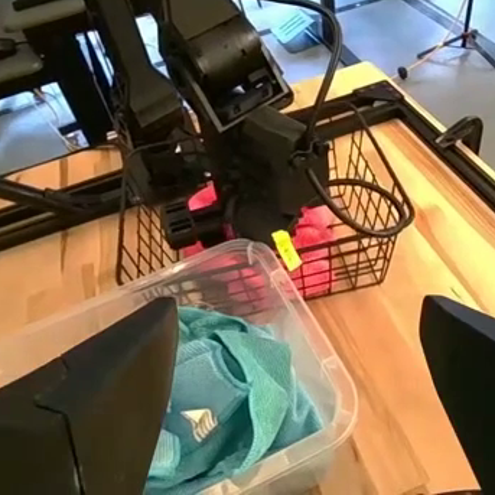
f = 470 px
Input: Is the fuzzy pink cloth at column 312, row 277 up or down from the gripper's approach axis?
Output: down
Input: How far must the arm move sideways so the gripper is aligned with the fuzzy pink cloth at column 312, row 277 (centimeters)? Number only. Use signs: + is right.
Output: 4.4
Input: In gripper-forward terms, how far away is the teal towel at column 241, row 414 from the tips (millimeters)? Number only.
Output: 145
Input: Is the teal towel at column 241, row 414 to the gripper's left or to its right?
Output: left
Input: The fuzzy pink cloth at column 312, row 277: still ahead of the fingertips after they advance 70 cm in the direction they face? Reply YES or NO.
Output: NO.
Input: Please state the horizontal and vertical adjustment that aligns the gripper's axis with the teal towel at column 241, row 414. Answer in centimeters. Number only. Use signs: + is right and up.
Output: (-2.4, -15.9)
